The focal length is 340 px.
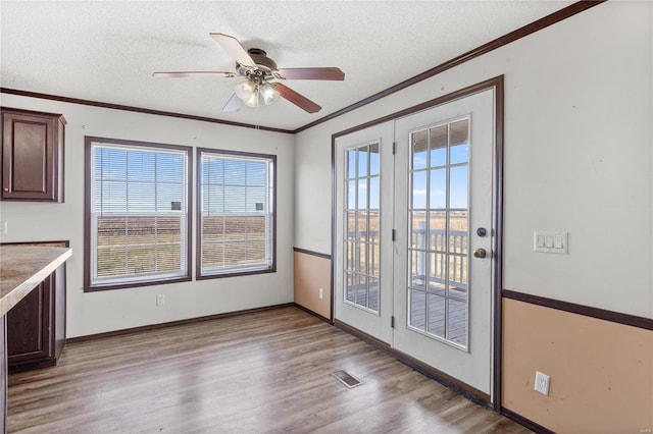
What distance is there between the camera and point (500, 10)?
2.04m

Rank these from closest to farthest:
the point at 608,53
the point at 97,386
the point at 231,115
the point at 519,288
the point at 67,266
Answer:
the point at 608,53, the point at 519,288, the point at 97,386, the point at 67,266, the point at 231,115

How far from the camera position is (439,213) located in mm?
2812

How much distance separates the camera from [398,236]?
3.21 metres

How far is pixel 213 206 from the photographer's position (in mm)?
4465

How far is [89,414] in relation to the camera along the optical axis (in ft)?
7.62

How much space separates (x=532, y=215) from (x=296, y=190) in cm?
330

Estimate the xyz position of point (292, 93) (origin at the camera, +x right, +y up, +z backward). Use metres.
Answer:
(-0.26, 0.94, -2.60)

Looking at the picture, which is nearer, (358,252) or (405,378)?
(405,378)

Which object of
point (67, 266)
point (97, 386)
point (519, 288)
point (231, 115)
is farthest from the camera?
point (231, 115)

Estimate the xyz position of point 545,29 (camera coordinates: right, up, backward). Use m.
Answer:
(1.36, 1.17, -2.13)

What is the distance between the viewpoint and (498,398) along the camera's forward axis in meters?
2.35

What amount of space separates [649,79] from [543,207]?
80 centimetres

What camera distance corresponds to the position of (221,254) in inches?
179

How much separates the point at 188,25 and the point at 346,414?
2.77m

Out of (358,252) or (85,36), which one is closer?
(85,36)

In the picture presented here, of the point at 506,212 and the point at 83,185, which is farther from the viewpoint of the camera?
the point at 83,185

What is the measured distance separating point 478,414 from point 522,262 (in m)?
1.08

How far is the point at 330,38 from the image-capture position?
7.77 feet

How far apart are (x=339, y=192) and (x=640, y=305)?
9.24ft

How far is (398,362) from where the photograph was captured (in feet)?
10.3

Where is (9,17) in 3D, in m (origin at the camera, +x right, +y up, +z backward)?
(-1.94, 1.22, -2.10)

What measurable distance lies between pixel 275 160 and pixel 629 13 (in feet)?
12.6
